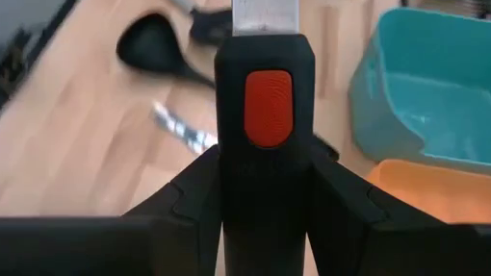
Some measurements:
[request] Check whether the width of the orange button at x=268, y=109 is under 1 in. Reply YES or NO.
[reply] YES.
[request] Tell me how long the orange button at x=268, y=109 is, end to end. Measure in inches. Reply in plain English.
[reply] It comes to about 0.8 in.
[request] What's the camera depth reading for the orange button at x=268, y=109? Measure in inches. Reply in plain English.
[reply] About 3.2 in.
